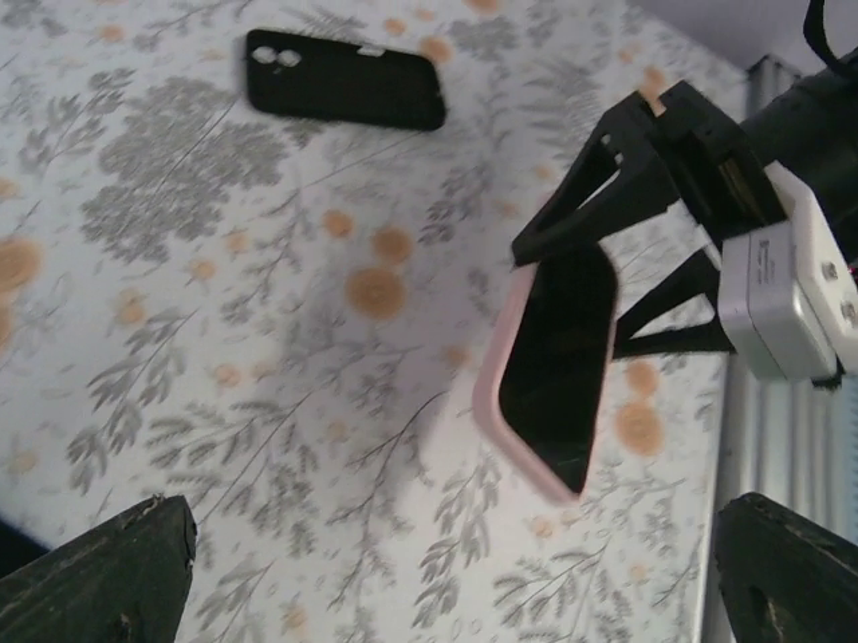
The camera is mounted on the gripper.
**Does the pink phone case @ (x=496, y=429) lie closer than 6 cm to the tips of the claw? Answer yes or no.**
no

